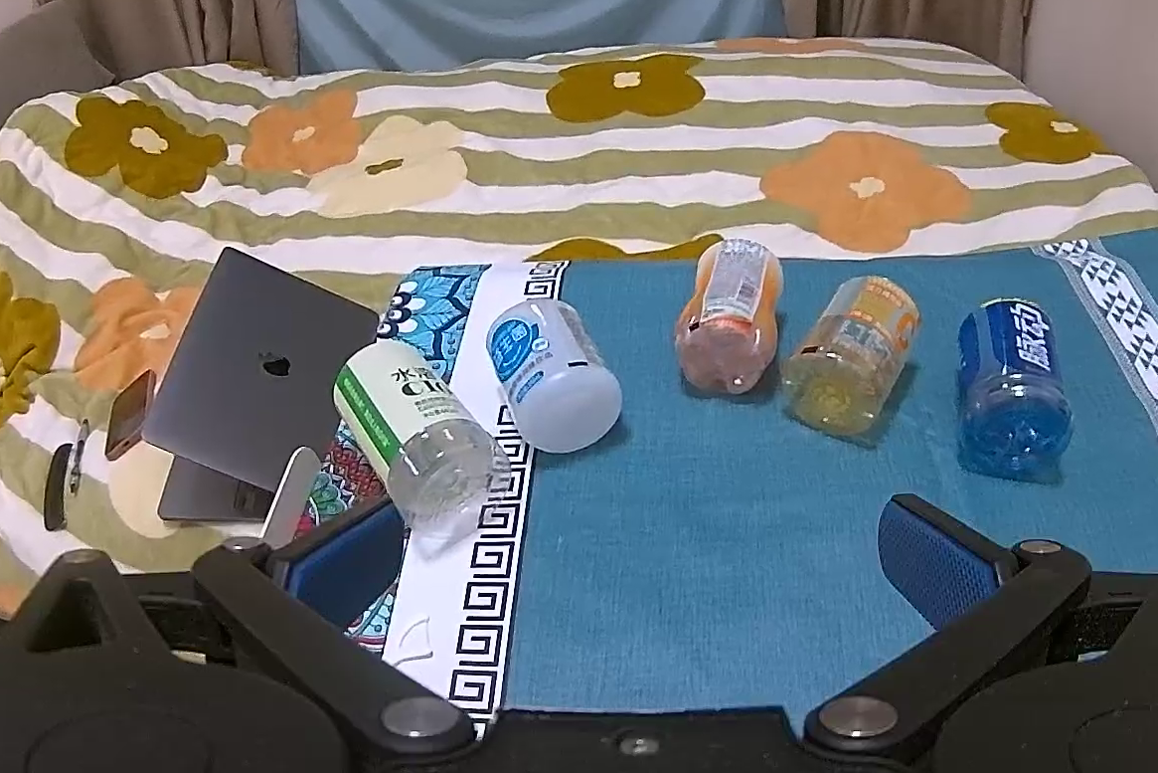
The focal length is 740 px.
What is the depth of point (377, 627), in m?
0.331
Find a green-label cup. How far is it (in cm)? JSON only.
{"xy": [417, 436], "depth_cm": 34.8}
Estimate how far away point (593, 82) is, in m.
1.197
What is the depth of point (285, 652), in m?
0.067
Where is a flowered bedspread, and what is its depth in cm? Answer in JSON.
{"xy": [606, 152], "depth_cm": 103.8}
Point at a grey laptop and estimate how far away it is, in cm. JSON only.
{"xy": [263, 371], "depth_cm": 66.2}
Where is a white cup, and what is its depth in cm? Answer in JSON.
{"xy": [557, 376], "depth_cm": 37.6}
